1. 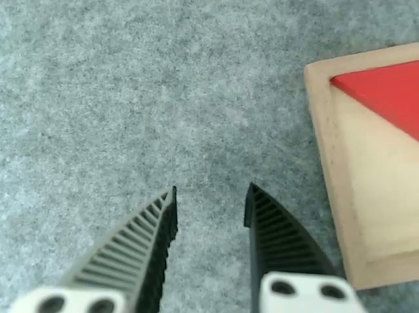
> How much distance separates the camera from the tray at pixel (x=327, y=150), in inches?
Maybe 6.3 inches.
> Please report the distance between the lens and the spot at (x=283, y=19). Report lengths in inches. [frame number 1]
The camera is 6.9 inches from the spot at (x=283, y=19).
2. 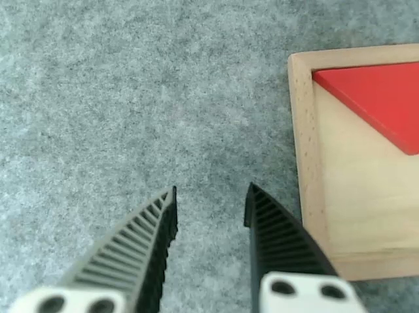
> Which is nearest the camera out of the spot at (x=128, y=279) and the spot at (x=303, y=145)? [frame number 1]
The closer one is the spot at (x=128, y=279).
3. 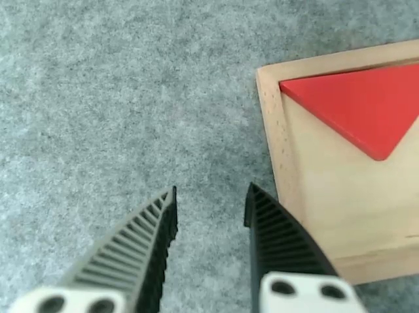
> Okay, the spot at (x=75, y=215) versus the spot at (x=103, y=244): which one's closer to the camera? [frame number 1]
The spot at (x=103, y=244) is closer to the camera.
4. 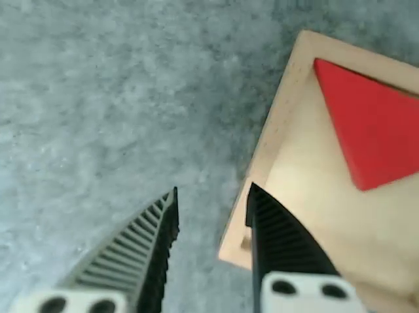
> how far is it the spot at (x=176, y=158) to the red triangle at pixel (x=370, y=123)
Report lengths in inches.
roughly 3.8 inches
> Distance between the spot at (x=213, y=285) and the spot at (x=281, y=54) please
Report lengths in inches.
Straight line: 5.3 inches.
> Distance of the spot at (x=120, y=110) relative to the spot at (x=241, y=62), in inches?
2.6 inches or so.
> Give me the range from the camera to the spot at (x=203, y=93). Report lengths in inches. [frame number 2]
6.9 inches.
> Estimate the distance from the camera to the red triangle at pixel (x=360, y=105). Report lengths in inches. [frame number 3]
6.3 inches, roughly.
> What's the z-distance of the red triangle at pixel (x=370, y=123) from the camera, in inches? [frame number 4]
Roughly 5.6 inches from the viewpoint.
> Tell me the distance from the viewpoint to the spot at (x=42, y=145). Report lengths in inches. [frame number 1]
Somewhere near 7.0 inches.
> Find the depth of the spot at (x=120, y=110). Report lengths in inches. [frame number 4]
6.1 inches, roughly.
